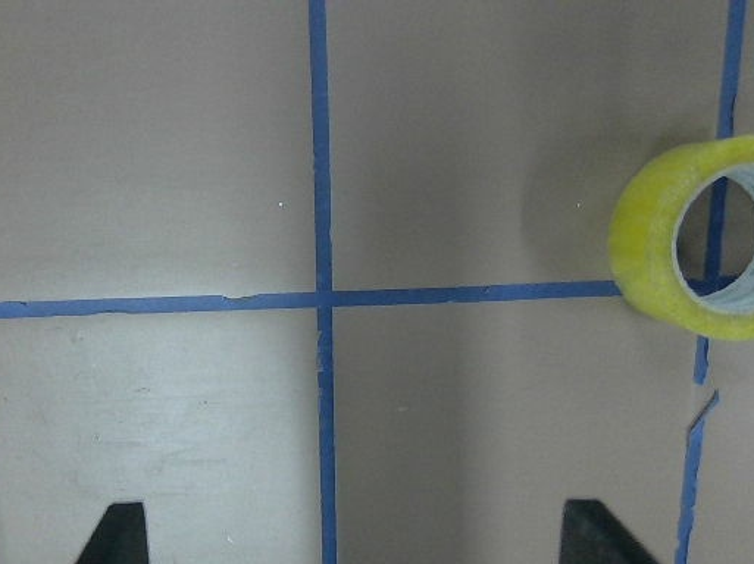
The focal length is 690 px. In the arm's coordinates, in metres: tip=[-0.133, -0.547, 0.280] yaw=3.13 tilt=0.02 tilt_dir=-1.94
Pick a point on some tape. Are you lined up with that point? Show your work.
Tape: at (659, 197)
Going straight down, the gripper lands at: (328, 329)
Gap right in the image: about 0.176 m
Gap up in the image: about 0.076 m
Image right, in the arm's axes = (cos(yaw), sin(yaw)) = (cos(3.13), sin(3.13)) = (-1.000, 0.012)
Image up, in the arm's axes = (-sin(yaw), cos(yaw)) = (-0.012, -1.000)
Move = gap right * image right + gap up * image up = 0.176 * (-1.000, 0.012) + 0.076 * (-0.012, -1.000) = (-0.177, -0.074) m
New position = tip + move = (-0.133, -0.547) + (-0.177, -0.074) = (-0.310, -0.621) m
Length of the move = sqrt((-0.177)^2 + (-0.074)^2) = 0.192 m
Lined up (within 0.02 m)? 0.192 >= 0.02, so no
